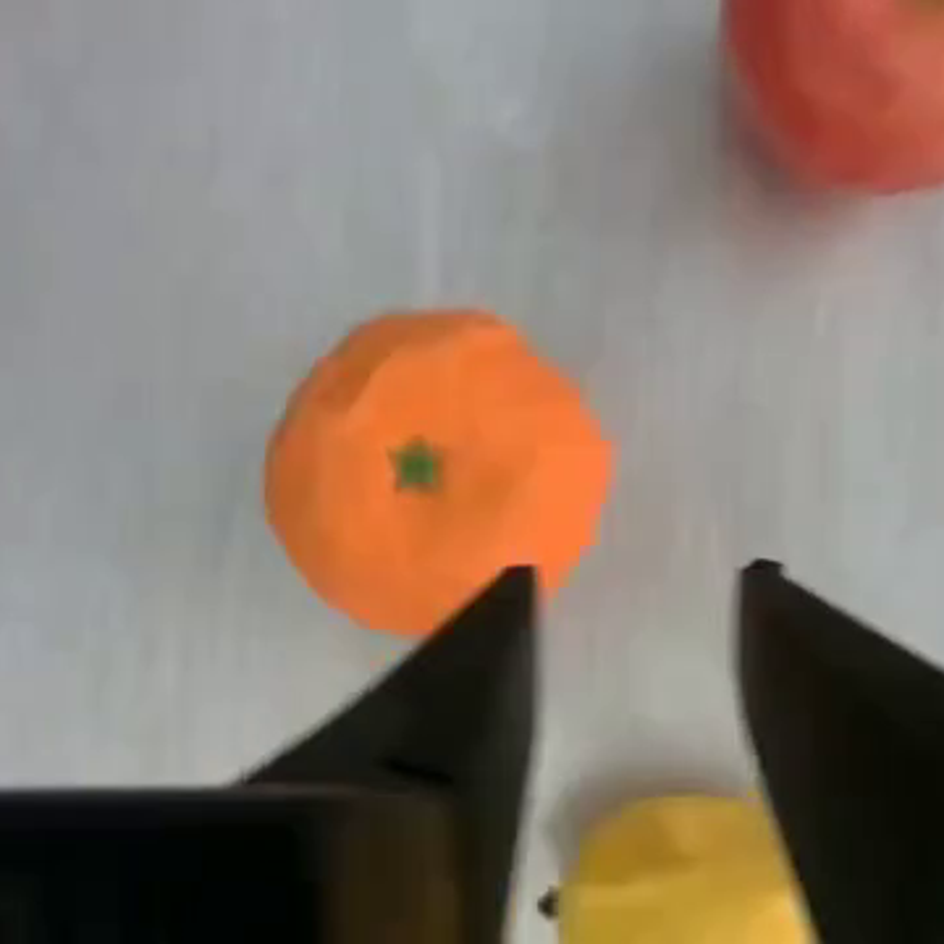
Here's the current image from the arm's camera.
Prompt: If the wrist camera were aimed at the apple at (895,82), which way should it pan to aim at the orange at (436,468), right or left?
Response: Left

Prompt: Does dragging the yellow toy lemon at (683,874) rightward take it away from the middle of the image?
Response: Yes

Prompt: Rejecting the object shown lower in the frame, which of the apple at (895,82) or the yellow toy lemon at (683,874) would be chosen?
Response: The apple

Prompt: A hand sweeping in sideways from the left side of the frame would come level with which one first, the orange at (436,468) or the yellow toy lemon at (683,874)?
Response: The orange

